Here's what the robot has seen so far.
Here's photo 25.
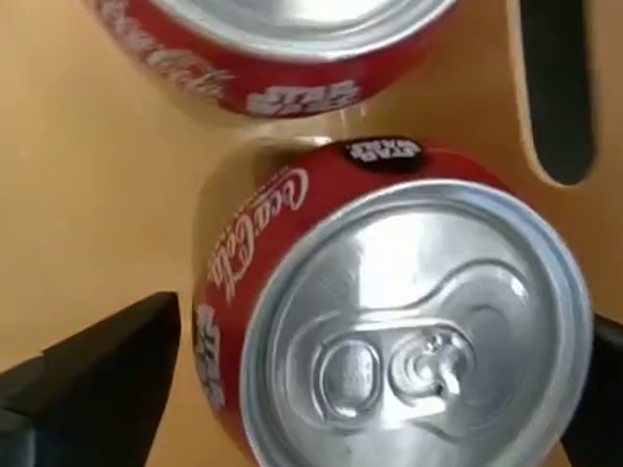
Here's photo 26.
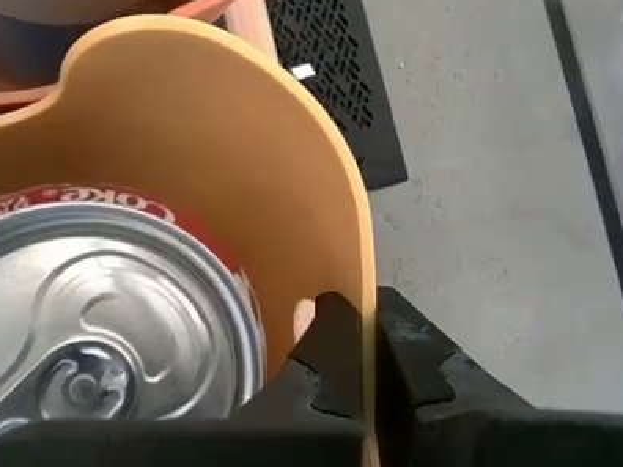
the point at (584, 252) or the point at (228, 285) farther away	point at (584, 252)
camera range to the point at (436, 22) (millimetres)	1139
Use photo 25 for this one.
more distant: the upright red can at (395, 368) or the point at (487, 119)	point at (487, 119)
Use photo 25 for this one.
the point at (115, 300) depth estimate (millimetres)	181
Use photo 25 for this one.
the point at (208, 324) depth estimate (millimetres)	84
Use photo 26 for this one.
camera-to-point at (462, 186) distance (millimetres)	1115
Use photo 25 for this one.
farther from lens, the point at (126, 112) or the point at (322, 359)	point at (126, 112)
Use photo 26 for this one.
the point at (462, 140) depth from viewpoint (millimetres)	1129
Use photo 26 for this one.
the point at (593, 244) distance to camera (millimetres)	1274
